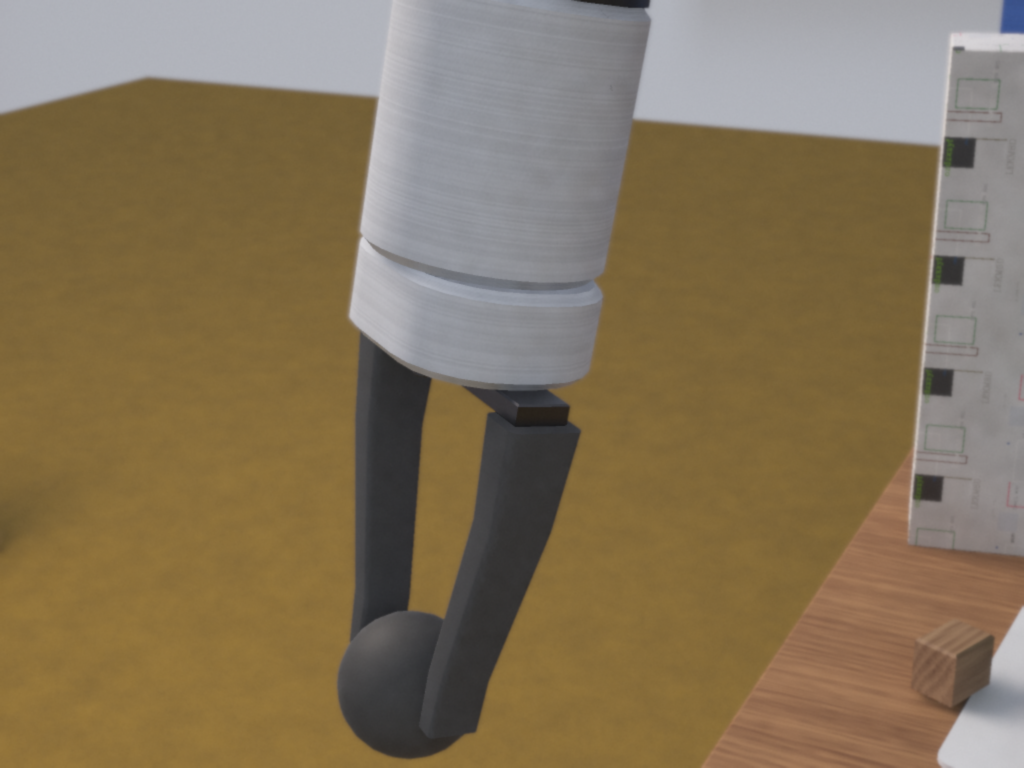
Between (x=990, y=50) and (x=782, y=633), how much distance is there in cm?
151.8

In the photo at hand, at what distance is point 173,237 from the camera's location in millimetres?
4222

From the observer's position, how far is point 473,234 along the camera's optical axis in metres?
0.388

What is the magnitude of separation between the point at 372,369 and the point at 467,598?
0.082 metres

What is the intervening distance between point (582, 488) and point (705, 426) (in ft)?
1.194

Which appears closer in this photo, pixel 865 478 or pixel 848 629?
pixel 848 629

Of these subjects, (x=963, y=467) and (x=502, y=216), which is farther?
(x=963, y=467)

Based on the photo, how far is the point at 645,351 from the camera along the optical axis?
131.47 inches

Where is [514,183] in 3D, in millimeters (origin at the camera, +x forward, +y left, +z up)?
(384, -1, 49)

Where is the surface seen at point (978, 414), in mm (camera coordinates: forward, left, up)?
(881, -261, -17)

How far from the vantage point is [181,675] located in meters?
2.141

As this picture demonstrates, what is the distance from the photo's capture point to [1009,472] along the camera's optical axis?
0.888m

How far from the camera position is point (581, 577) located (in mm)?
2393

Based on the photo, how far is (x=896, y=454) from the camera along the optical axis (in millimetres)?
2817

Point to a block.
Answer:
(952, 662)

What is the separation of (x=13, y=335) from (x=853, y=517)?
191.8 cm

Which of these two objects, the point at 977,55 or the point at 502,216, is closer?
the point at 502,216

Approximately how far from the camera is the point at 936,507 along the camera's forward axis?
0.906 metres
